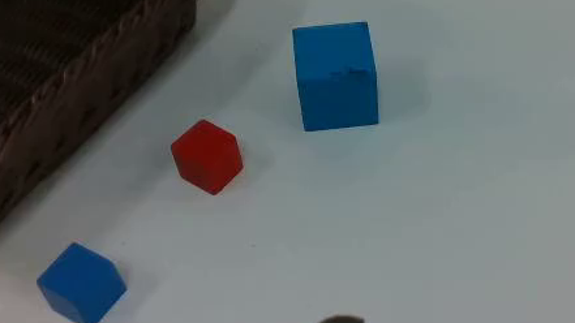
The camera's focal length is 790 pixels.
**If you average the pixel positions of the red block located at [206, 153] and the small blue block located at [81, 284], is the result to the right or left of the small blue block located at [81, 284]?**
Right.

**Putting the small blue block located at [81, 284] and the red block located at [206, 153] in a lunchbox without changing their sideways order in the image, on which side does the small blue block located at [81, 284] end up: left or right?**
Left.

